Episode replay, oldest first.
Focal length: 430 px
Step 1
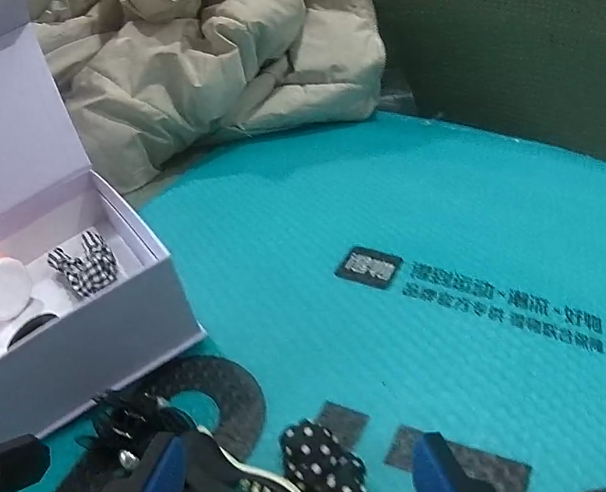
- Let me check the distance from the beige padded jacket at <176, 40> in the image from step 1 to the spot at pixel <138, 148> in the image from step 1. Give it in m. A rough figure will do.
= 0.13
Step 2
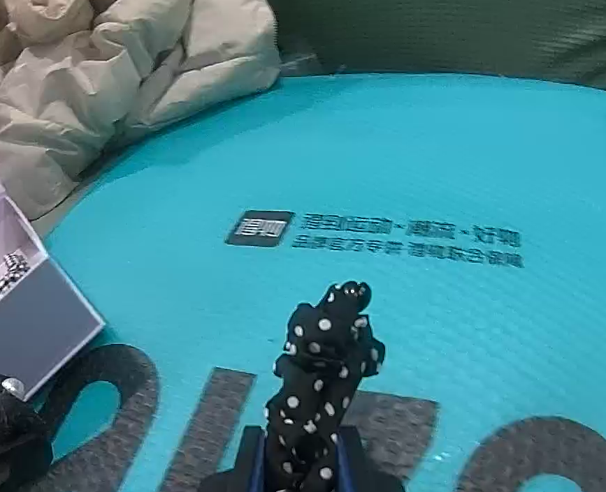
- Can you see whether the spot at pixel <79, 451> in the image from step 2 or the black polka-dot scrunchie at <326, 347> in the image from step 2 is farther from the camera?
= spot at pixel <79, 451> in the image from step 2
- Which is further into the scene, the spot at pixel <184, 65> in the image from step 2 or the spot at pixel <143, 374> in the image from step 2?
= spot at pixel <184, 65> in the image from step 2
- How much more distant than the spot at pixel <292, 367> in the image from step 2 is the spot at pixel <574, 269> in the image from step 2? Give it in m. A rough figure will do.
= 0.09
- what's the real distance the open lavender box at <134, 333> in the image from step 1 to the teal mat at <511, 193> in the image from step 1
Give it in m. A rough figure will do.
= 0.33
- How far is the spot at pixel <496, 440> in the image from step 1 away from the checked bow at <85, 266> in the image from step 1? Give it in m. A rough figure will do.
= 0.27
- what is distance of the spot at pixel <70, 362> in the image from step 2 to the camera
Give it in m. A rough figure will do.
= 0.23
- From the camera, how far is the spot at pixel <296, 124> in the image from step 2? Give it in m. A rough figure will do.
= 0.41
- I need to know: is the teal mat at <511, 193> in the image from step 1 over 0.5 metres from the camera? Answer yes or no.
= no
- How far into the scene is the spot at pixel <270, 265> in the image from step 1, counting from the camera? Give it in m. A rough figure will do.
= 0.31
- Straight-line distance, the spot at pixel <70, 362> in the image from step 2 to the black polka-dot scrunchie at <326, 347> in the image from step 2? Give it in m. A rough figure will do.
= 0.19
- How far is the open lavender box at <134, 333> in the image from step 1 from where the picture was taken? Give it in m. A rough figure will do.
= 0.21
